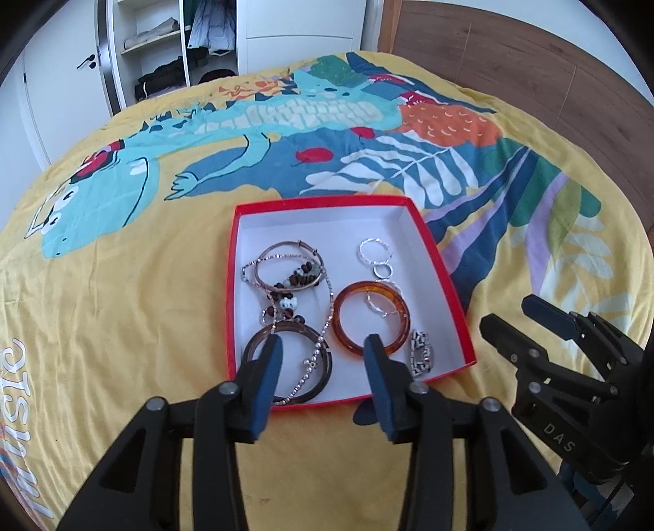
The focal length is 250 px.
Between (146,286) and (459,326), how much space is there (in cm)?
33.1

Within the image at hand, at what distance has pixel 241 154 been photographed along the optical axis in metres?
0.376

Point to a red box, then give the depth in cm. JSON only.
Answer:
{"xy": [437, 267], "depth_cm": 24.0}

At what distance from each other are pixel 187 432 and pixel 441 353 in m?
0.222

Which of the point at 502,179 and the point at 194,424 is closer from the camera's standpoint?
the point at 194,424

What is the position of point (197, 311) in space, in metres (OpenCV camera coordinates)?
(-0.124, 0.036, 0.224)

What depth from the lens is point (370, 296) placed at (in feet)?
0.812

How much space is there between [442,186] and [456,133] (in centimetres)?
19.1

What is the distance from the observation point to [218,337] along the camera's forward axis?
8.34 inches

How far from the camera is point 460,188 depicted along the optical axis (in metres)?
0.351

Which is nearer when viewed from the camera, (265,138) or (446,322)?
(446,322)

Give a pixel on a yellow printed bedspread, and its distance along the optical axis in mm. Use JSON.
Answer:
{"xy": [122, 294], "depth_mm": 223}

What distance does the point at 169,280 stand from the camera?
0.239m

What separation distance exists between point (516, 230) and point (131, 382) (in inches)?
21.34

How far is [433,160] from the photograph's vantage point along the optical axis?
395 mm

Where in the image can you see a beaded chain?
(314,360)

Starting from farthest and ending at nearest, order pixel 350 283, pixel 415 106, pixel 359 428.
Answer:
1. pixel 415 106
2. pixel 350 283
3. pixel 359 428

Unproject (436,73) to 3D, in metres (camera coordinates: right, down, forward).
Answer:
(0.484, -0.864, 0.732)

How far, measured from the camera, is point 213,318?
22.1 centimetres

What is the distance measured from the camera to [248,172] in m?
0.343
